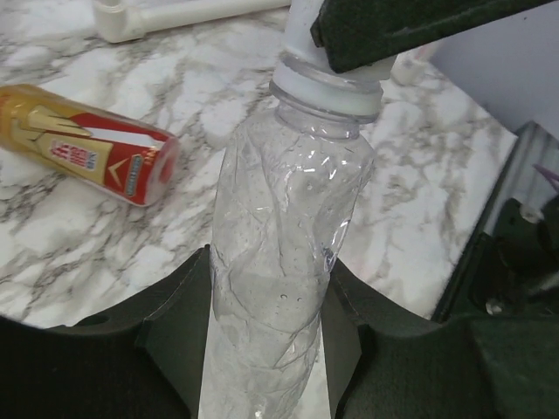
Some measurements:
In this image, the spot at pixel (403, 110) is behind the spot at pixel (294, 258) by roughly 41cm.
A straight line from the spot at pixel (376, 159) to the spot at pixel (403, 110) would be 12cm long.
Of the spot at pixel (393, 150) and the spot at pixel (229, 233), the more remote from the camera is the spot at pixel (393, 150).
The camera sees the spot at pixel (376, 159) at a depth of 46cm.
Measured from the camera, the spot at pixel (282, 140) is 10cm away.
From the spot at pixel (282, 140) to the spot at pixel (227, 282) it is 5cm.
